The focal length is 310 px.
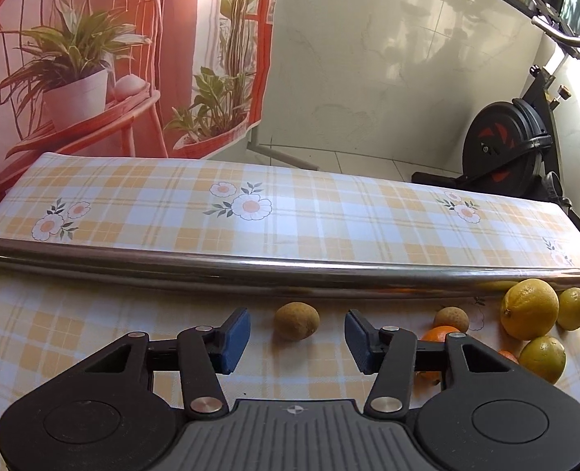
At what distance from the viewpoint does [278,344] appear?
0.20 m

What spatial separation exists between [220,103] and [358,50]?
633 millimetres

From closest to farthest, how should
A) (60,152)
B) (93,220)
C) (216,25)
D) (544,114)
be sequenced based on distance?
(93,220) < (60,152) < (216,25) < (544,114)

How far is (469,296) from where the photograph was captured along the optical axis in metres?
0.24

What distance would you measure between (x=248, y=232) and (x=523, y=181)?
108.8cm

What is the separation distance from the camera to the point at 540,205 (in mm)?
421

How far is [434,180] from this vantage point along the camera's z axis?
4.290 feet

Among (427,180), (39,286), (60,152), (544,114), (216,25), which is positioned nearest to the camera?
(39,286)

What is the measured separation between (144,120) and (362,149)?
1.02 m

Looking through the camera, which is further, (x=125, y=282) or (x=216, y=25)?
(x=216, y=25)

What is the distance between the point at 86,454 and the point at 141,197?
28.4cm

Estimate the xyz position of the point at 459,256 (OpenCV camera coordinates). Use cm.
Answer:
(17.7, 2.1, 28.5)

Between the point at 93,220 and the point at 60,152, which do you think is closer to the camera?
the point at 93,220

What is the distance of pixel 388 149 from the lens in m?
1.37

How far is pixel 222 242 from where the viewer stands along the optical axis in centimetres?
25.6

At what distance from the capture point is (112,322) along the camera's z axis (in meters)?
0.18

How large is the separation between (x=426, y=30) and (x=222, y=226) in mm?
1275

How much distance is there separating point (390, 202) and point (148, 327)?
0.28 metres

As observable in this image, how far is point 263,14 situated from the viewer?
77.7cm

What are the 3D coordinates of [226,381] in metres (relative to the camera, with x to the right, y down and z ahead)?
(-0.040, 0.091, 0.173)

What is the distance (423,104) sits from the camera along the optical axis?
1216 millimetres

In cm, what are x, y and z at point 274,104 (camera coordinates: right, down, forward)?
(-6.4, -53.8, 118.0)

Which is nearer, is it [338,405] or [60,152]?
[338,405]
